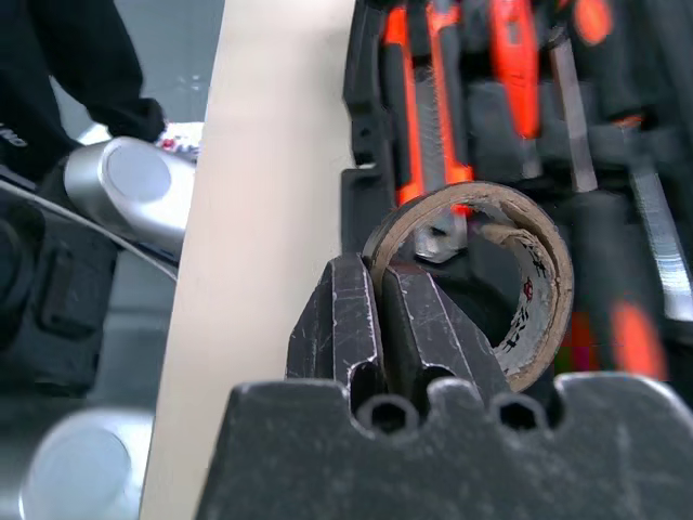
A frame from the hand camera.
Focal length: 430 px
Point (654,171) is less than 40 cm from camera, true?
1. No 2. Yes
2.

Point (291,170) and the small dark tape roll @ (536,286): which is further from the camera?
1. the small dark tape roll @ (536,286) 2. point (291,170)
2.

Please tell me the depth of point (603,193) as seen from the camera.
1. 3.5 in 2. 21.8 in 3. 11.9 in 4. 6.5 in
4.

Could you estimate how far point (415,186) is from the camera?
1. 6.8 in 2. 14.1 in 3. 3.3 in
1.

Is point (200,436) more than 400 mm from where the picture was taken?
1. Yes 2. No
2.

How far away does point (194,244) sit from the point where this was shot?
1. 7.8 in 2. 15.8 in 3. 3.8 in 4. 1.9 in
1.

